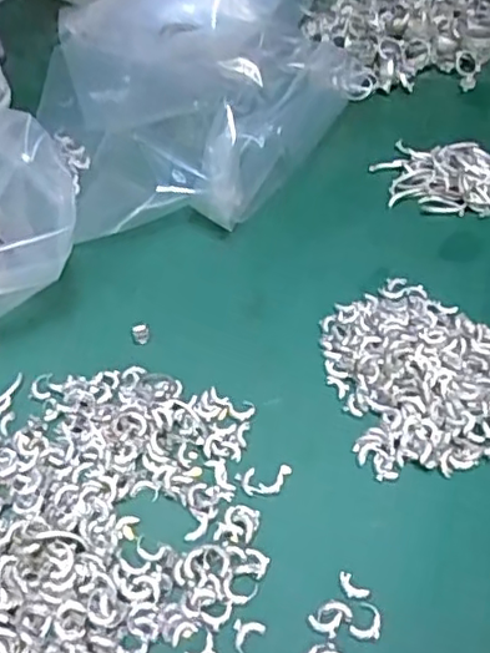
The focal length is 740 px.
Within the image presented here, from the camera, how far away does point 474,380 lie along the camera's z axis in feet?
1.238

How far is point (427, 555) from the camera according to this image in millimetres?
326

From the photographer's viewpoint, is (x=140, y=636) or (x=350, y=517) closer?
(x=140, y=636)

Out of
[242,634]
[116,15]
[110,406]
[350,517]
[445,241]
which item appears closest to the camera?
[242,634]

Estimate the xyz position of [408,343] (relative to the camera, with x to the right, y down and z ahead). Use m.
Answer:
(0.086, 0.009, 0.389)

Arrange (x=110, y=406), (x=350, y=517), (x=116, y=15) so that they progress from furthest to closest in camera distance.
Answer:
1. (x=116, y=15)
2. (x=110, y=406)
3. (x=350, y=517)

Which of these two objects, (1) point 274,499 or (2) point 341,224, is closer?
(1) point 274,499

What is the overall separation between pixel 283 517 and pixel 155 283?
0.548 feet

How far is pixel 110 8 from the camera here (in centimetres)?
65.5

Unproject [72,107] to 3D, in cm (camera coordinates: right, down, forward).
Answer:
(-13.4, -17.1, 57.4)

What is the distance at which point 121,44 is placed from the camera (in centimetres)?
61.3

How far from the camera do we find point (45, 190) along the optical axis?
42.4 centimetres

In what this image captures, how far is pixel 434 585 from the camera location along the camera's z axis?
318 mm

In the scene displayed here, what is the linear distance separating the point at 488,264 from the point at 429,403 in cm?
11.7

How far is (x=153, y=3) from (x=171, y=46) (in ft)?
0.268

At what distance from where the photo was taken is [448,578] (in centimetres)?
31.9

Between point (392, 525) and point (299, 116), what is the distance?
316 millimetres

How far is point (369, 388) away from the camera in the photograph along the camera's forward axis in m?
0.379

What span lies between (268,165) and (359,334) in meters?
0.160

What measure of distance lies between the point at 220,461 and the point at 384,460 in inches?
3.13

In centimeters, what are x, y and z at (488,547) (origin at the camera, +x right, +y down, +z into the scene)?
(10.7, 9.7, 32.7)

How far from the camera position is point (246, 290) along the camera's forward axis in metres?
0.439
